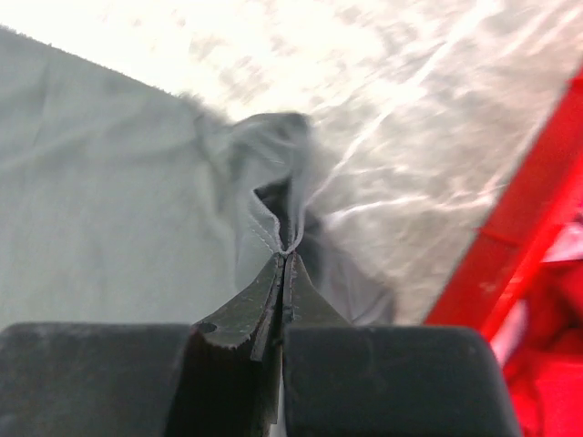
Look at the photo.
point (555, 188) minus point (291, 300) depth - 161 millimeters
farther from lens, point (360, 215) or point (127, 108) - point (360, 215)
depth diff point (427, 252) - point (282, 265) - 190 millimeters
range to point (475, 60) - 287 millimeters
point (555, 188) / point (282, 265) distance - 231 millimeters
